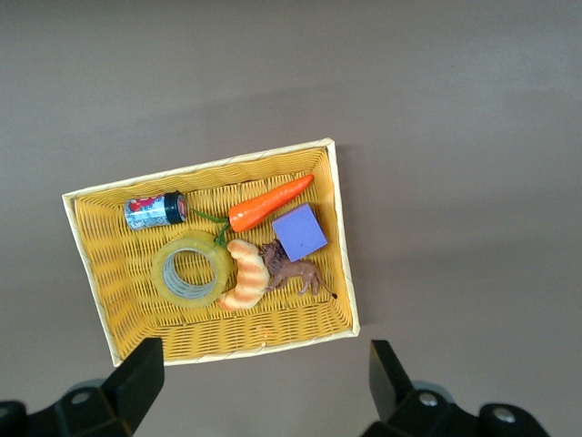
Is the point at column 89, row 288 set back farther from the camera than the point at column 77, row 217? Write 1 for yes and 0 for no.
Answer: 1
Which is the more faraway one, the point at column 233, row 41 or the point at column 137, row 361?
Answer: point at column 233, row 41
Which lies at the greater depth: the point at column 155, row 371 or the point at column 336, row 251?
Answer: point at column 336, row 251
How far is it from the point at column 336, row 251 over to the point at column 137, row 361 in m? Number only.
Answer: 0.413
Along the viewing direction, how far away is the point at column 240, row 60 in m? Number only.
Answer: 0.521
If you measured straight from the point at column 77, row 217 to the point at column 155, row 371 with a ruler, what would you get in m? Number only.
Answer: 0.452
